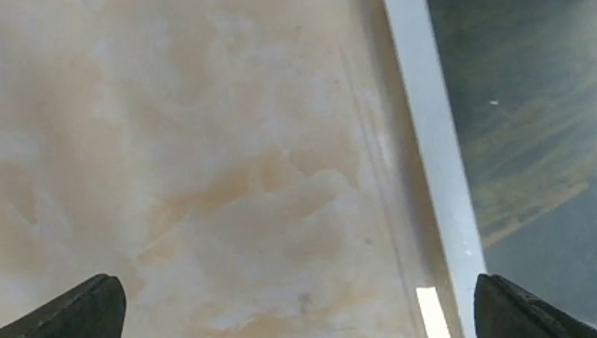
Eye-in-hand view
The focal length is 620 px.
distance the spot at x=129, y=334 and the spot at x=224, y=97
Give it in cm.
9 cm

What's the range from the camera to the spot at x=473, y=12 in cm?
19 cm

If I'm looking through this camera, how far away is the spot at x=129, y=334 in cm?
22 cm

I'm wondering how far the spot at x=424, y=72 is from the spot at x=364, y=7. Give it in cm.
3 cm

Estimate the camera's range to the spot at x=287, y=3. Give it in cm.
20 cm

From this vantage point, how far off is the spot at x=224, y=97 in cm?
20 cm

